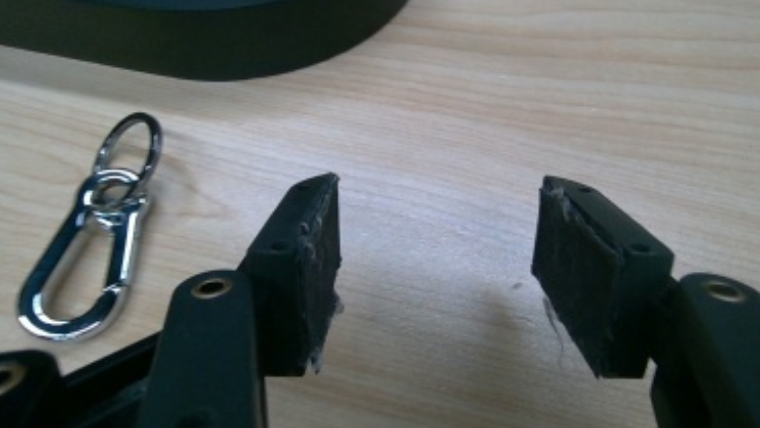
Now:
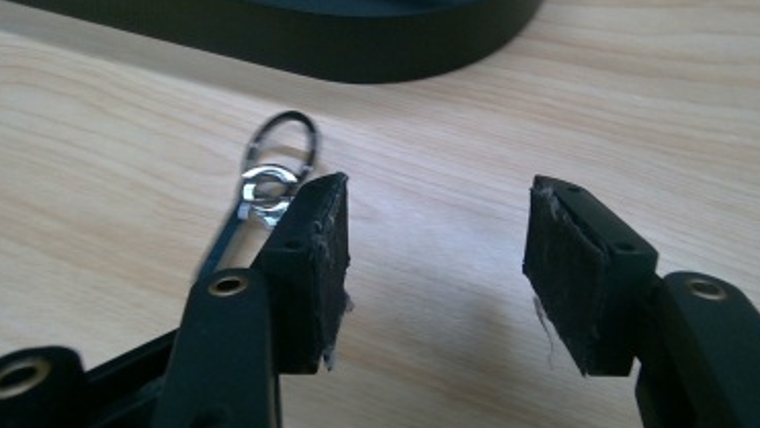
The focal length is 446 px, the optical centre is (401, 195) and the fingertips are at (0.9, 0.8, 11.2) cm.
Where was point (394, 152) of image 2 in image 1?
[253, 147]
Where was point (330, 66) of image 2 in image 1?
[194, 64]
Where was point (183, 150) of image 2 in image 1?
[28, 160]
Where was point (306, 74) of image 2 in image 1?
[166, 74]
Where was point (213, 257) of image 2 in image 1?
[43, 268]
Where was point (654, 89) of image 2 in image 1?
[520, 67]
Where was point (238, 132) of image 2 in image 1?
[92, 138]
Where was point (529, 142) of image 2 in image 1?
[392, 128]
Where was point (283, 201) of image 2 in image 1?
[128, 205]
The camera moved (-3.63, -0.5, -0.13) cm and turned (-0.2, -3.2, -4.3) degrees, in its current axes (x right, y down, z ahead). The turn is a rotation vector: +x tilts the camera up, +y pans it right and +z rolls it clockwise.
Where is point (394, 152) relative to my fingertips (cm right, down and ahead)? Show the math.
Same point in image 1: (253, 147)
Lens distortion: small
Corrected for the turn = (253, 147) rotated by (0.2, 3.2, 4.3) degrees = (284, 136)
Shift in x = 284 - 394 = -110 px
Pixels from centre = 284 - 401 = -117 px
Depth = (focal length × move right - pixels from centre × move ahead) / shift = (446 × (-3.63) - (-117) × (-0.13)) / (-110) = (-1618.98 - 15.21) / (-110) = -1634.19 / (-110) = 14.9 cm
Right of the camera = (x - centre x) × depth / focal length = (394 - 401) × 14.9 / 446 = -0.2 cm
Down from the camera = (y - centre y) × depth / focal length = (152 - 195) × 14.9 / 446 = -1.4 cm
From the fingertips = (right, down, depth) - fingertips = (-0.2, -1.4, 14.9) - (0.9, 0.8, 11.2) = (-1.1, -2.2, 3.7) cm
Between the fingers? no
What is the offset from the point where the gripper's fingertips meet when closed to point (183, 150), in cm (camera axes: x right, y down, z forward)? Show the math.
Same point in image 1: (28, 160)
Lens distortion: small
Corrected for the turn = (28, 160) rotated by (0.2, 3.2, 4.3) degrees = (72, 134)
Shift in x = 72 - 183 = -111 px
Pixels from centre = 72 - 401 = -329 px
Depth = (focal length × move right - pixels from centre × move ahead) / shift = (446 × (-3.63) - (-329) × (-0.13)) / (-111) = (-1618.98 - 42.77) / (-111) = -1661.75 / (-111) = 15.0 cm
Right of the camera = (x - centre x) × depth / focal length = (183 - 401) × 15.0 / 446 = -7.3 cm
Down from the camera = (y - centre y) × depth / focal length = (150 - 195) × 15.0 / 446 = -1.5 cm
From the fingertips = (right, down, depth) - fingertips = (-7.3, -1.5, 15.0) - (0.9, 0.8, 11.2) = (-8.2, -2.3, 3.8) cm
Between the fingers? no
